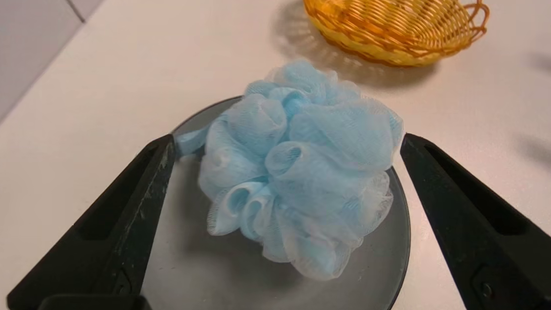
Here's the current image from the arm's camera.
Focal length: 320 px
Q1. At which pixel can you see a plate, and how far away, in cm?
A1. x=203, y=284, 25.5 centimetres

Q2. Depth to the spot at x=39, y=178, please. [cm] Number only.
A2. 29.2

